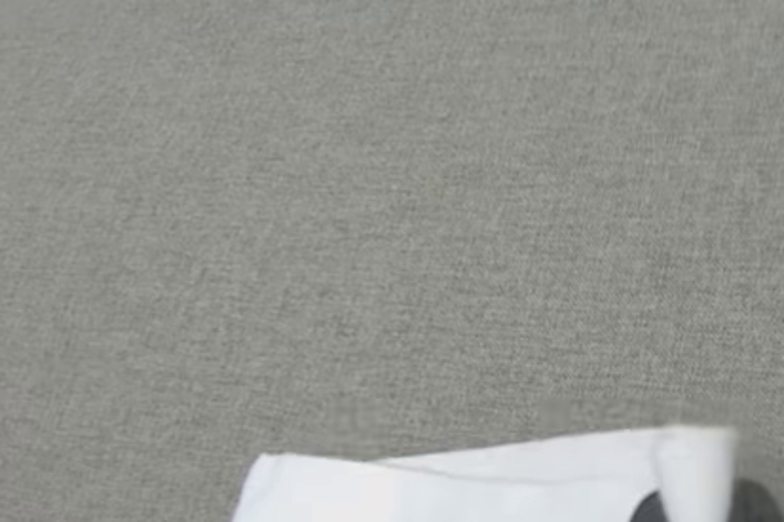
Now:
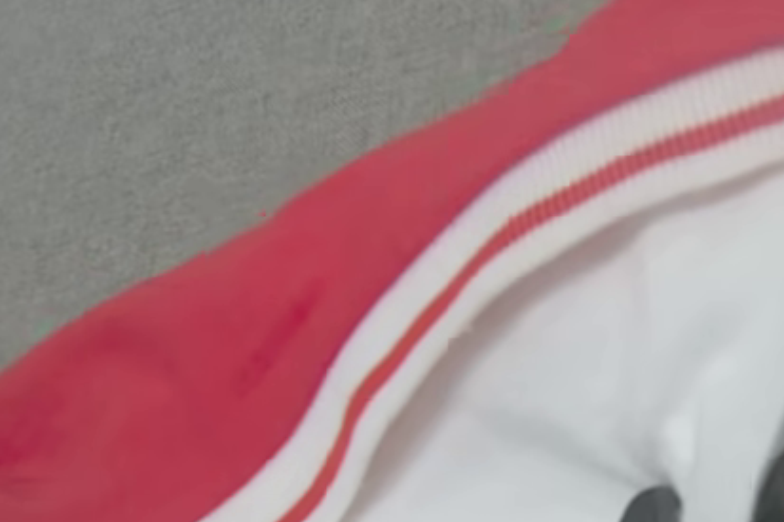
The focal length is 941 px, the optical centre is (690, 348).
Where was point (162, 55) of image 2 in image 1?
out of view
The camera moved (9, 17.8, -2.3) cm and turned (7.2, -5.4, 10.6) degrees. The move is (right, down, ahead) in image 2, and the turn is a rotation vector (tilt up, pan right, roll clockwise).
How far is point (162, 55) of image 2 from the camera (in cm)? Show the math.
In image 1: out of view, so can't triangulate
Depth by eye ≈ 21.0 cm
